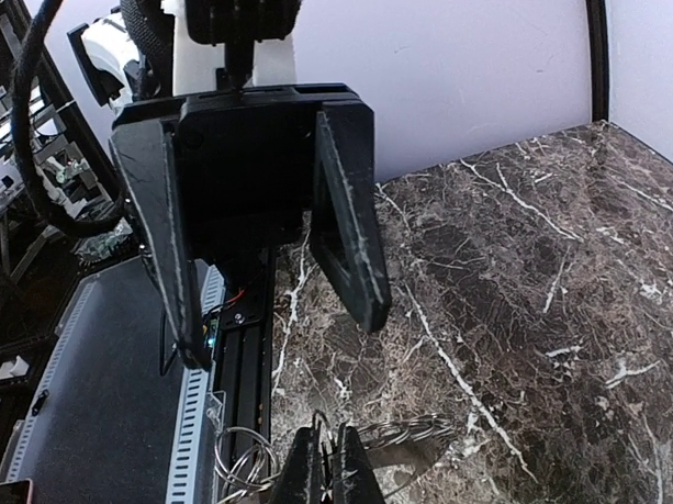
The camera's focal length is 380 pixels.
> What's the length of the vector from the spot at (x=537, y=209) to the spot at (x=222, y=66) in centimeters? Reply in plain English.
They're about 49.2 cm apart.
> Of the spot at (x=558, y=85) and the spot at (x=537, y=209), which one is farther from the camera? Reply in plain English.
The more distant is the spot at (x=558, y=85).
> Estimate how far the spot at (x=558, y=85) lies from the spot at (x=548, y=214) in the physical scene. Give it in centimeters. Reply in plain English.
I get 35.4 cm.
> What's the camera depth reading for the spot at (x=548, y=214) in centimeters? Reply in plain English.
47.5 cm, roughly.
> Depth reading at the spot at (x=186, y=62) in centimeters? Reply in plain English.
About 12.6 cm from the camera.
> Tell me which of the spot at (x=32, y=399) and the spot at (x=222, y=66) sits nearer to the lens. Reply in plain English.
Closer: the spot at (x=222, y=66)
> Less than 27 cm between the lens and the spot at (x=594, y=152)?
No
